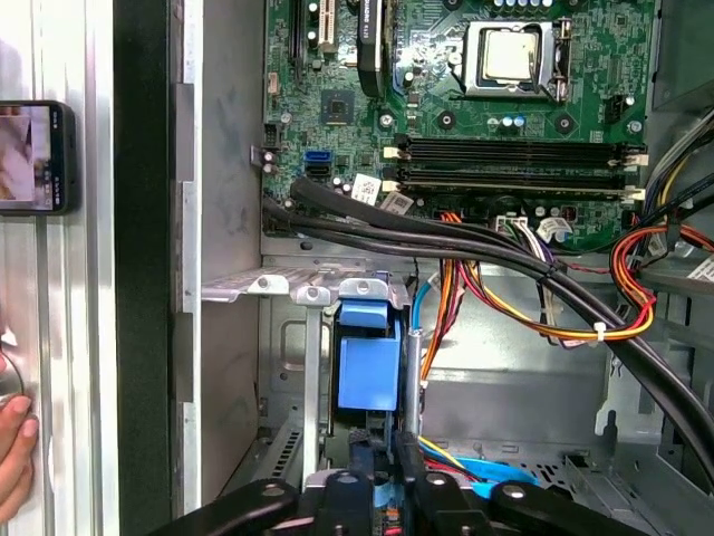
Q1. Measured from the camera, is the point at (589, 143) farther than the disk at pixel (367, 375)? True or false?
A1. true

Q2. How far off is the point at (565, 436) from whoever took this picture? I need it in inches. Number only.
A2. 12.3

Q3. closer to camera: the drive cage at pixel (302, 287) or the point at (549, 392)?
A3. drive cage at pixel (302, 287)

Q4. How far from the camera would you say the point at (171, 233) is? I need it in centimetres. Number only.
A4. 14.4

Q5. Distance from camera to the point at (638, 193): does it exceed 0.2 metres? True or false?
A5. true

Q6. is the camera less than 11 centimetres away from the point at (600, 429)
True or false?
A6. false

